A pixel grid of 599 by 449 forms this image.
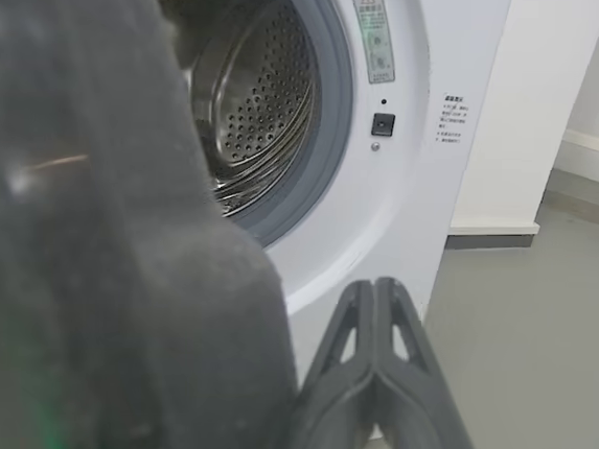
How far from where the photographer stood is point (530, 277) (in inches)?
47.45

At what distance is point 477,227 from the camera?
1299mm

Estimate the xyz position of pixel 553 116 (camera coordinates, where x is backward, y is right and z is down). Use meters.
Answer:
(-1.191, 0.617, -0.268)

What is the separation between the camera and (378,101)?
495 millimetres

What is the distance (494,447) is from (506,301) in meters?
0.44

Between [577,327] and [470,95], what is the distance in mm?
778

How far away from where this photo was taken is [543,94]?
3.803 ft

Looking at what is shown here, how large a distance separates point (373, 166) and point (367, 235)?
2.96 inches

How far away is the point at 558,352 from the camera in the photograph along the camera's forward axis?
3.118 ft

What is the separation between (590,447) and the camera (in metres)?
0.74

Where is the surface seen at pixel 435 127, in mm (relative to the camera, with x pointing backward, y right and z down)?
(-498, 133, -95)

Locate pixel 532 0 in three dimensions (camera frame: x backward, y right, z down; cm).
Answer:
(-104.9, 49.0, -47.7)

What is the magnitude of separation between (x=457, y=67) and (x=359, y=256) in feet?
0.70

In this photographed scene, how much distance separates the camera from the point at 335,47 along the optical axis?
0.47 m

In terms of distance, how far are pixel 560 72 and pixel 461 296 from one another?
57.7 centimetres

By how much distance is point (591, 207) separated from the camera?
1.64 m

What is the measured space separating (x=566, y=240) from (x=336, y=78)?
3.931 feet

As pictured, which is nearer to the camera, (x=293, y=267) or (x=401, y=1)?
(x=401, y=1)

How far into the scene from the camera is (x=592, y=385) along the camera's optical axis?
0.87m

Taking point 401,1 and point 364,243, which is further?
point 364,243
